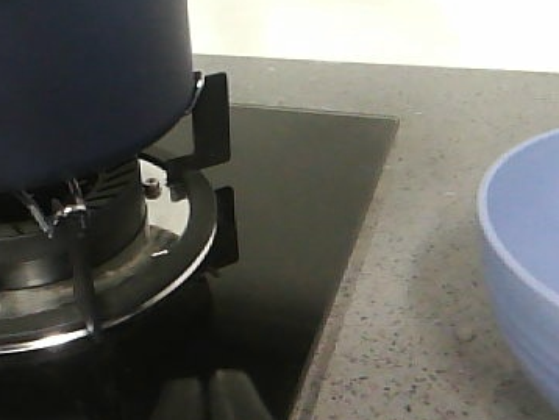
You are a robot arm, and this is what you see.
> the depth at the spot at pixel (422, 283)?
Looks like 13.4 inches.
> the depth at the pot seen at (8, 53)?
Looks like 10.0 inches.
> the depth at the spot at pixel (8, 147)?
Looks like 10.6 inches.
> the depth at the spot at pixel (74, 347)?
Looks like 11.7 inches.
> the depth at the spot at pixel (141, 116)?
Looks like 11.7 inches.
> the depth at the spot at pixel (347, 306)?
Looks like 12.9 inches.
